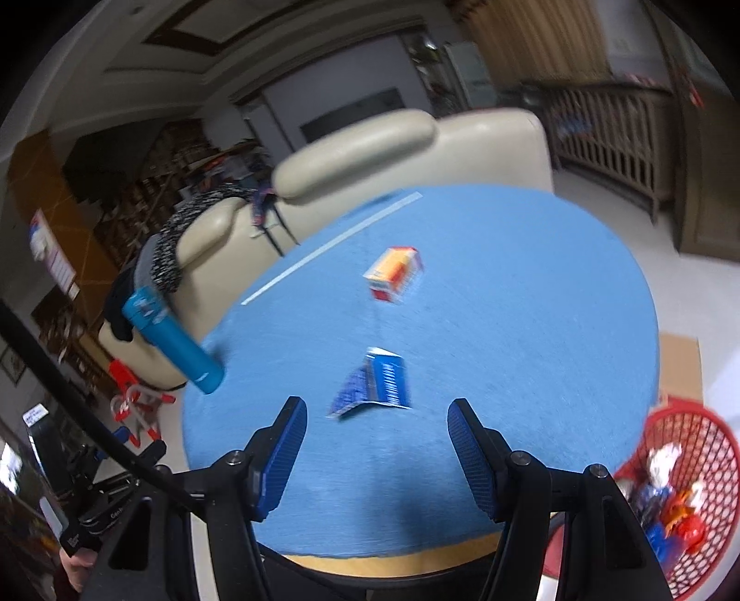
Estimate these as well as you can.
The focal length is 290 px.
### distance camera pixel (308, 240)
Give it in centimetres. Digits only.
81.2

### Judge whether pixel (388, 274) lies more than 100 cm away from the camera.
no

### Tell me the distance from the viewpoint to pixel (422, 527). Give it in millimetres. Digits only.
194

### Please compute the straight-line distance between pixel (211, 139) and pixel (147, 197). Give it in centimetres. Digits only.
223.5

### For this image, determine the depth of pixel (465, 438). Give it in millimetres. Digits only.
96

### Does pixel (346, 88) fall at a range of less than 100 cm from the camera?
no

